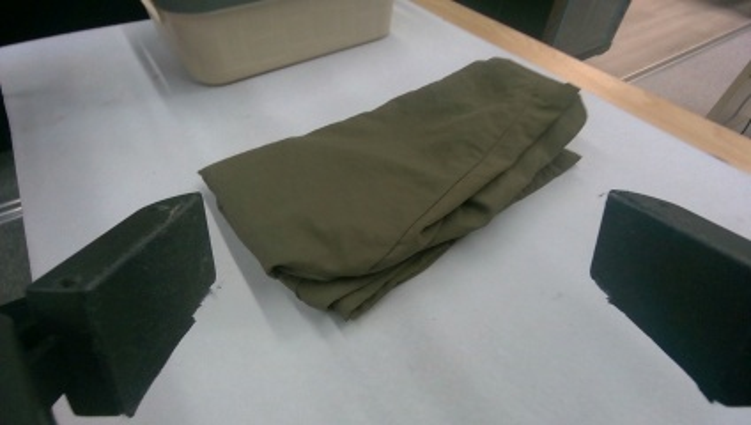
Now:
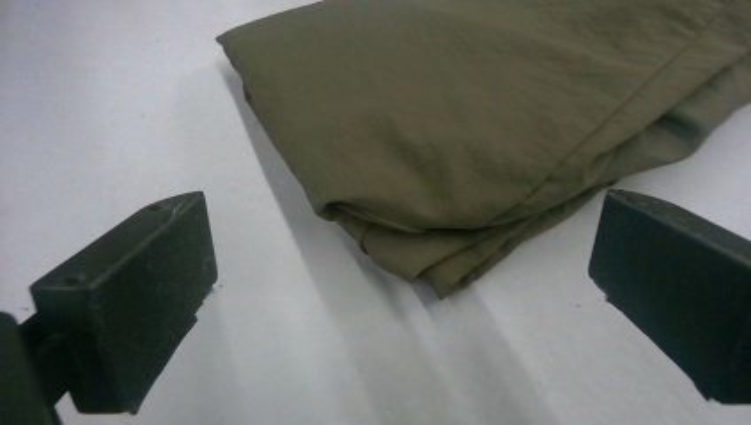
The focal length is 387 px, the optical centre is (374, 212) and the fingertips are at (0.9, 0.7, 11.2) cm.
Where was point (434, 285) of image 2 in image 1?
[341, 312]
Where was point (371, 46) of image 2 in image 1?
[298, 172]
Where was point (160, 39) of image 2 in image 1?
[155, 174]
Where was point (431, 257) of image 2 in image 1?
[337, 294]
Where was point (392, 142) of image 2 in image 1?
[310, 229]
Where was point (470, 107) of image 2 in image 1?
[356, 205]
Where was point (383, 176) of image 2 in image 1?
[305, 249]
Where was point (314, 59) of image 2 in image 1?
[263, 182]
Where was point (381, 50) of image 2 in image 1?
[305, 174]
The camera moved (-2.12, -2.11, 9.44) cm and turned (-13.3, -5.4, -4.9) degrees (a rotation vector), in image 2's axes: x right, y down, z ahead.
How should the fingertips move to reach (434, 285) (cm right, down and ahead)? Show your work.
In image 1: (341, 312)
Lens distortion: small
With the camera's turn undone = (341, 312) rotated by (13.3, 5.4, 4.9) degrees = (374, 218)
Parallax in y = 218 - 285 = -67 px
Pixels from centre = 218 - 212 = 6 px
Depth = (focal length * move down - pixels from centre * move ahead) / parallax = (387 * (-2.11) - 6 * 9.44) / (-67) = (-816.57 - 56.64) / (-67) = -873.21 / (-67) = 13.0 cm
Right of the camera = (x - centre x) * depth / focal length = (434 - 374) * 13.0 / 387 = 2.0 cm
Down from the camera = (y - centre y) * depth / focal length = (285 - 212) * 13.0 / 387 = 2.5 cm
From the fingertips = (right, down, depth) - fingertips = (2.0, 2.5, 13.0) - (0.9, 0.7, 11.2) = (1.1, 1.8, 1.8) cm
If I closed now, would that point be between the fingertips? no
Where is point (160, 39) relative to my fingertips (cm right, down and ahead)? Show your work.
In image 1: (155, 174)
Lens distortion: small
With the camera's turn undone = (155, 174) rotated by (13.3, 5.4, 4.9) degrees = (198, 66)
Parallax in x = 198 - 160 = 38 px
Pixels from centre = 198 - 374 = -176 px
Depth = (focal length * move right - pixels from centre * move ahead) / parallax = (387 * (-2.12) - (-176) * 9.44) / 38 = (-820.44 - (-1661.44)) / 38 = 841 / 38 = 22.1 cm
Right of the camera ≈ -12.4 cm
Down from the camera ≈ -10.0 cm
From the fingertips = (right, down, depth) - fingertips = (-12.4, -10.0, 22.1) - (0.9, 0.7, 11.2) = (-13.3, -10.7, 10.9) cm
If I closed now, would that point be between the fingertips? no
